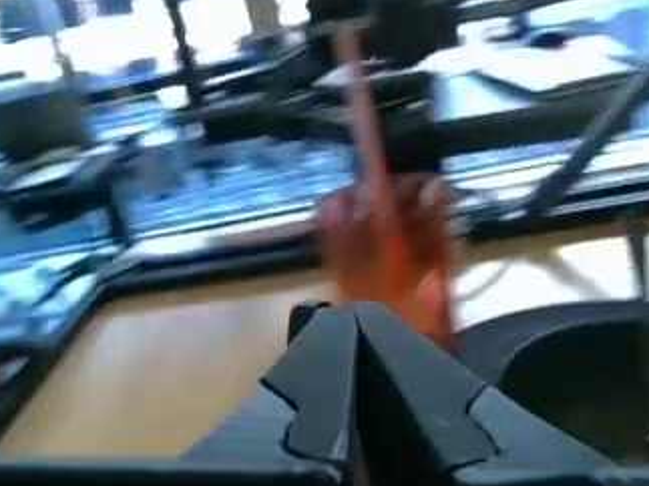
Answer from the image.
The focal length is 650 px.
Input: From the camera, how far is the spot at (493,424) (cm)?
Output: 6.6 centimeters.
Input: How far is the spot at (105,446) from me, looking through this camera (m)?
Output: 0.497 meters.
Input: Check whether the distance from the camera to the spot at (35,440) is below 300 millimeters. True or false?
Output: False.
